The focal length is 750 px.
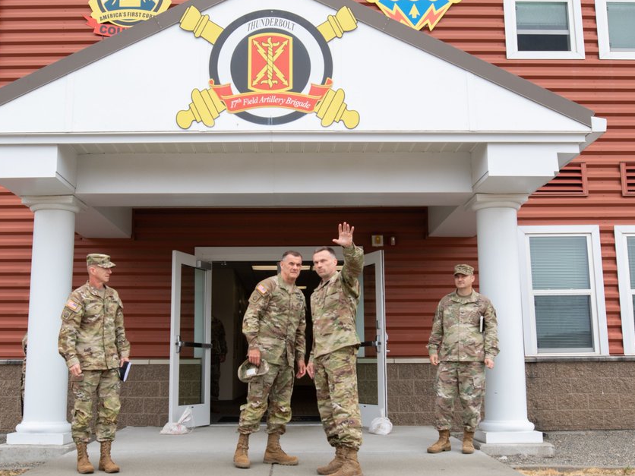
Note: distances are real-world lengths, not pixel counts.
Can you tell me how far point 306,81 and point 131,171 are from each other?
6.46 feet

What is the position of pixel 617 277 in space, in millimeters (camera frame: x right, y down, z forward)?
(3854, 505, 9911)

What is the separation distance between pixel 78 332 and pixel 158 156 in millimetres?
2050

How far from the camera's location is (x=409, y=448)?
7489mm

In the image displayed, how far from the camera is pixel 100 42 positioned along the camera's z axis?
7.02m

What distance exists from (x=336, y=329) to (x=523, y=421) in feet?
8.11

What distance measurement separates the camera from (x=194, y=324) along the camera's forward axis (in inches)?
375

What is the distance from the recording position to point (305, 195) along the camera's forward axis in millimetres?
7545

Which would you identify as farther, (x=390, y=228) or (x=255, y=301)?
(x=390, y=228)

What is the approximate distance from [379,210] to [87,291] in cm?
461

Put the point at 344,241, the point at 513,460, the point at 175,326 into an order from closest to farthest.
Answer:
the point at 344,241 → the point at 513,460 → the point at 175,326

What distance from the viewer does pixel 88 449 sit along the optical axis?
23.7 feet

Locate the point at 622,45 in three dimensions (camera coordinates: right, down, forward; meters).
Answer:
(4.16, -2.63, 10.47)

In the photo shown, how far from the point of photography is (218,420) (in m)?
10.2

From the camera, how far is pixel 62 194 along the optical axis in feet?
24.0

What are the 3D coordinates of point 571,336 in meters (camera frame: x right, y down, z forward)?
(3.24, 1.26, 9.84)

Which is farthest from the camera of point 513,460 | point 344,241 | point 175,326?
point 175,326

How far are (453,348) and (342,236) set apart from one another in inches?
95.7

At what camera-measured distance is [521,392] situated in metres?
7.32

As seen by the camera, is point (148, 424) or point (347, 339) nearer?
point (347, 339)

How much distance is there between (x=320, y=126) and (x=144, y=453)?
11.6ft

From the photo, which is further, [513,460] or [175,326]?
[175,326]

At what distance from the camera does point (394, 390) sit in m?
9.50
